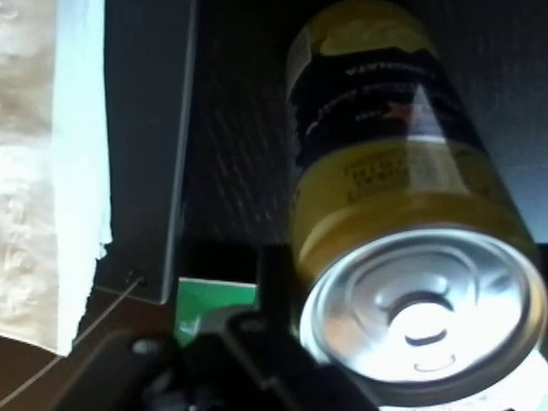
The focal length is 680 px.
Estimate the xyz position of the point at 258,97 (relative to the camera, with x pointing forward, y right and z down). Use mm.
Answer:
(276, -6, -44)

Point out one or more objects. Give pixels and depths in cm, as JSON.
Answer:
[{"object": "yellow can", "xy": [413, 189], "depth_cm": 14.7}]

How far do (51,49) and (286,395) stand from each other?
108 millimetres

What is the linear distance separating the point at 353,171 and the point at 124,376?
7.4 cm

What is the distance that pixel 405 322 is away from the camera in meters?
0.147

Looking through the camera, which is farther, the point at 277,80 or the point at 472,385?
the point at 277,80

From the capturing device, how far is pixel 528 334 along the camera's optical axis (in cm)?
15.1

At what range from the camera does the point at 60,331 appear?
20.8 centimetres

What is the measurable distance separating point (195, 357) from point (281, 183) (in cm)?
18.2

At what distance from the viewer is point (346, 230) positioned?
14.5 cm

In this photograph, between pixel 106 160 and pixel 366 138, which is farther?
pixel 106 160

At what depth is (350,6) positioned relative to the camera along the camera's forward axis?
241mm

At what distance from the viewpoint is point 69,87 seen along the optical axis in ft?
0.559

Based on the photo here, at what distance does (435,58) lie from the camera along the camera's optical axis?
21.5cm

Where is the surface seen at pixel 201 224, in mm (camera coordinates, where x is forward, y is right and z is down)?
(312, -33, 9)

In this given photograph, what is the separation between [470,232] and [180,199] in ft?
0.473

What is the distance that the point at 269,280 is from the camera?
14.3cm

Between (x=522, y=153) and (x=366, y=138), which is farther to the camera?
(x=522, y=153)
